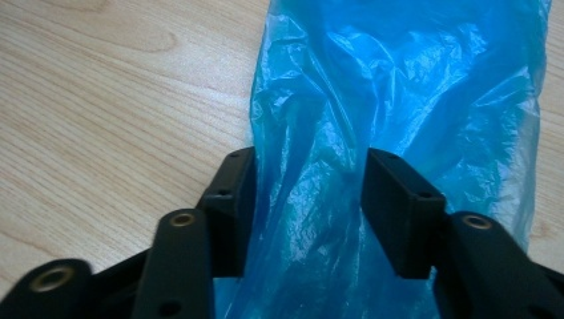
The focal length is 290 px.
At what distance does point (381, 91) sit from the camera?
10.3 cm

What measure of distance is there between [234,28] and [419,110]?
88mm

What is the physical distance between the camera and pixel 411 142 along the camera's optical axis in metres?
0.10

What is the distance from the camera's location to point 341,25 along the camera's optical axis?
4.49 inches

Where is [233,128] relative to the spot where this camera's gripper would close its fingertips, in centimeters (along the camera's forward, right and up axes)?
(0.4, -2.8, 1.9)

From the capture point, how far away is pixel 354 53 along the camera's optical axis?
109 millimetres

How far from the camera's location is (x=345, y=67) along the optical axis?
107 mm

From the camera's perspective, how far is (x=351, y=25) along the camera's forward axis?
0.11 metres

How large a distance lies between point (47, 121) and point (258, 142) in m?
0.09

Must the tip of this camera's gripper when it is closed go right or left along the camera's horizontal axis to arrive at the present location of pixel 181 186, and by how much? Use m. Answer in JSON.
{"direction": "left", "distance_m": 0.047}

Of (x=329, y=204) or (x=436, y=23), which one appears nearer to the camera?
(x=329, y=204)

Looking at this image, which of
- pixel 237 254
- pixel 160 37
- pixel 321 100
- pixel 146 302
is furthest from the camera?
pixel 160 37

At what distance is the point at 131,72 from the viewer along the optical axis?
0.414ft

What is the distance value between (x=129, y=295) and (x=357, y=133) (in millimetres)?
79

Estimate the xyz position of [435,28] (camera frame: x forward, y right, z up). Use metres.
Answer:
(0.111, 0.060, 0.051)

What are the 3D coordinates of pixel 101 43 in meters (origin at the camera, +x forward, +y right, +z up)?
(0.131, -0.082, 0.053)

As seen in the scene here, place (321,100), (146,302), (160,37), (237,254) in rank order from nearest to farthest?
(146,302) → (237,254) → (321,100) → (160,37)

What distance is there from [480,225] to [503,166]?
0.04m

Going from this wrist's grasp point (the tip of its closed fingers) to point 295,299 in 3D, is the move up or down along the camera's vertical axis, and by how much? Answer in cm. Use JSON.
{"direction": "down", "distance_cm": 3.5}

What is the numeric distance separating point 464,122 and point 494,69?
2.5 centimetres

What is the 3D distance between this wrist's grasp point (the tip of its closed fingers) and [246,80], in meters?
0.05

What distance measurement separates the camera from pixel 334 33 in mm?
113

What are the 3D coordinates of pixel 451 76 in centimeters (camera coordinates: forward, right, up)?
(10.4, 6.1, 3.0)

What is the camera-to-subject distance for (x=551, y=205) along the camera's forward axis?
0.11 m

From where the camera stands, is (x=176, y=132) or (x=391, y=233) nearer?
(x=391, y=233)

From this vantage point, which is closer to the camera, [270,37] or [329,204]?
[329,204]

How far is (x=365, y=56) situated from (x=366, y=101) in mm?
20
